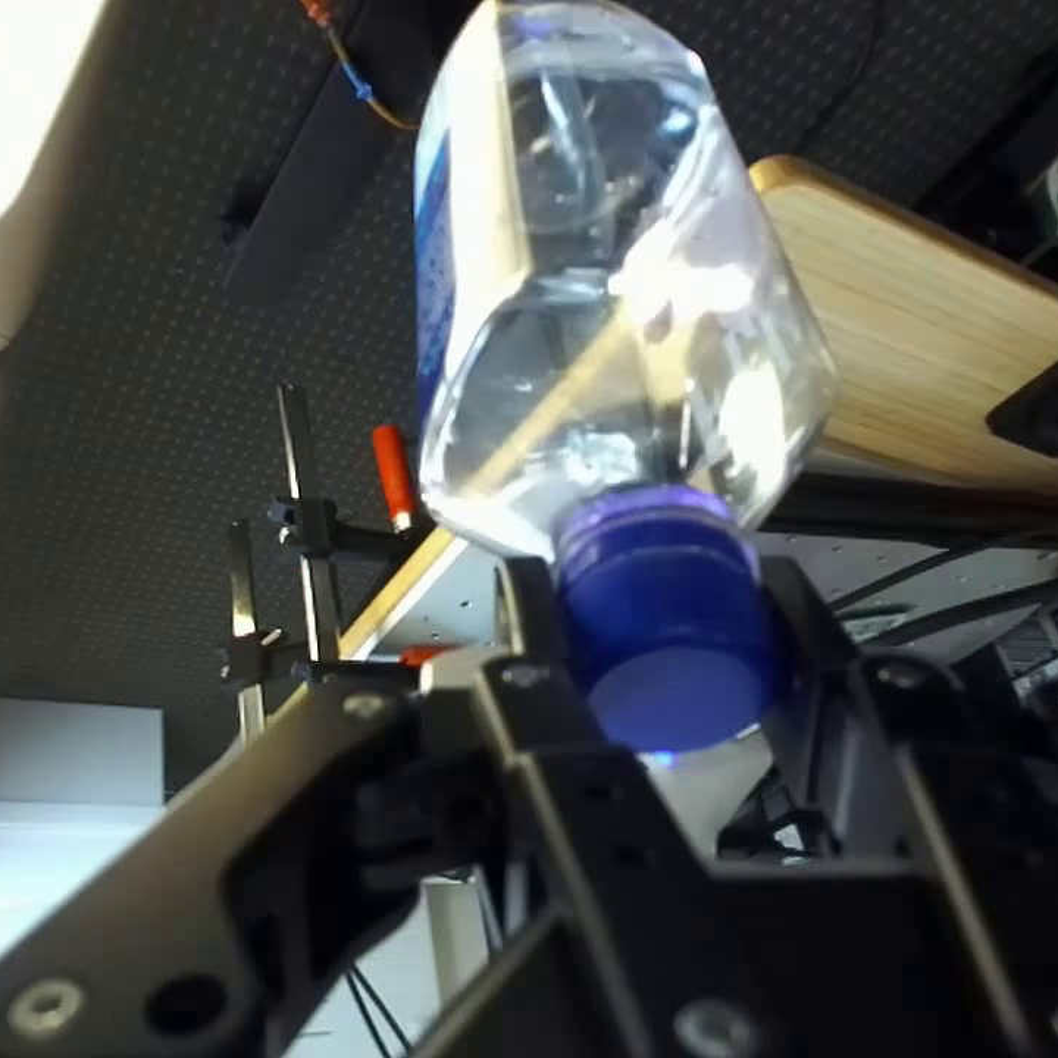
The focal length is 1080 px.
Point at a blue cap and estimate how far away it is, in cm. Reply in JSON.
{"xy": [667, 622], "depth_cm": 15.1}
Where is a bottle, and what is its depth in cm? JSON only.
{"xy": [622, 354], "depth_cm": 18.1}
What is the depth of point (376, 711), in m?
0.12
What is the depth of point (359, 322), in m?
1.44
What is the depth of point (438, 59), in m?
1.09
